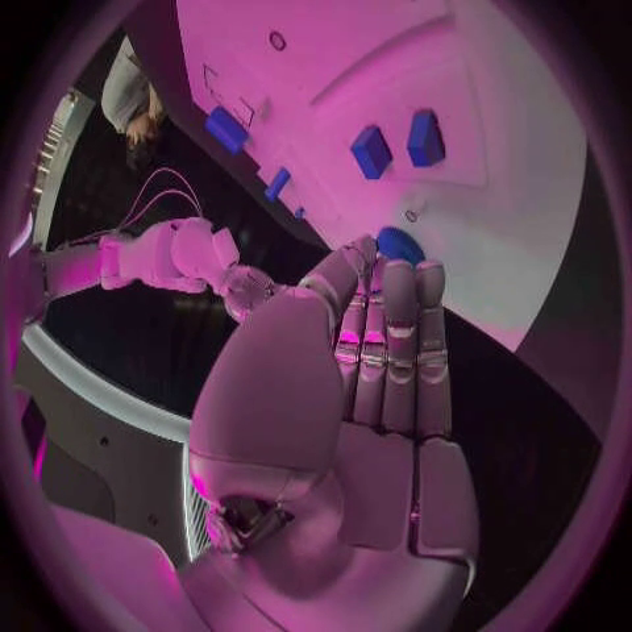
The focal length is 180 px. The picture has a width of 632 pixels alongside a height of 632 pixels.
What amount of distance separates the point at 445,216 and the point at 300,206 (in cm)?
24.1

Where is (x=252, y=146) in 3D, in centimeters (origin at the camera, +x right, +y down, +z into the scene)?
(-9.8, -20.5, 21.2)

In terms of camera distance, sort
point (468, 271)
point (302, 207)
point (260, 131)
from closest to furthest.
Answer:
point (468, 271)
point (260, 131)
point (302, 207)

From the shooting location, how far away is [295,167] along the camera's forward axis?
7.42 inches

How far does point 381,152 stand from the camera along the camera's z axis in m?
0.082

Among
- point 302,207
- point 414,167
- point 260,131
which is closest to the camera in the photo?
point 414,167

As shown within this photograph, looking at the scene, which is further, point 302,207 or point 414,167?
point 302,207

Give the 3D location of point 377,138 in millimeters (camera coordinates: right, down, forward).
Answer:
(34, -80, 78)

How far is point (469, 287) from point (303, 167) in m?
0.202

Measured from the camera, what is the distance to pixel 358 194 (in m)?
0.152

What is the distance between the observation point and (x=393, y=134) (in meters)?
0.073

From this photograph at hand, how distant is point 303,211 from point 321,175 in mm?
111

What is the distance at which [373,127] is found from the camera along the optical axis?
3.04 inches

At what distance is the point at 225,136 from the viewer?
0.171 m

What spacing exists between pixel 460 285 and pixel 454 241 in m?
0.053

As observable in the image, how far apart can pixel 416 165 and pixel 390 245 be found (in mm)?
102

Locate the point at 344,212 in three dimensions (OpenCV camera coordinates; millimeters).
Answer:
(34, -101, 204)

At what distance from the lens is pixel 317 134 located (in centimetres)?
12.0

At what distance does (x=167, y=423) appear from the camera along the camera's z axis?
110.8 centimetres

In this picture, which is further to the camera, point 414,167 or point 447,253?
point 447,253

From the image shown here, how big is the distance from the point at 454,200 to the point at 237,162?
0.427 metres

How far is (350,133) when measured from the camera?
9.7 cm

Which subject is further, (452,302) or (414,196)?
(452,302)
